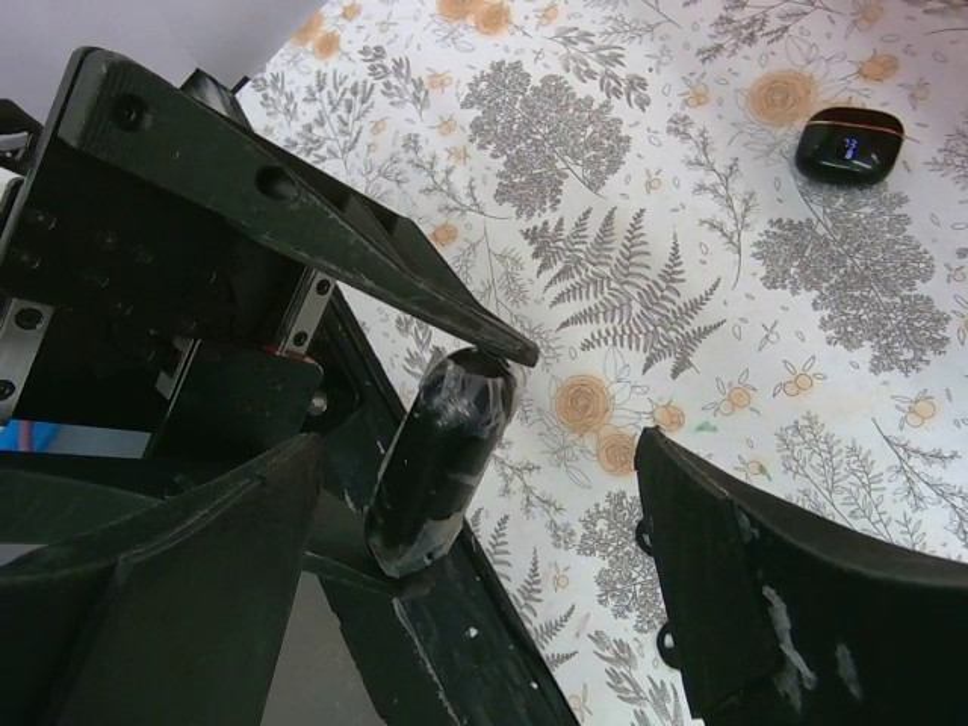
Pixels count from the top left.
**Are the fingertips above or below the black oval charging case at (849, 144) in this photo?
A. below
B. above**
A

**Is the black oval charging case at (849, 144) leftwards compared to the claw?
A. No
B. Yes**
A

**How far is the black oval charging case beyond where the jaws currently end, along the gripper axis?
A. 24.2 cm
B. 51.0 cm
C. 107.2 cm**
A

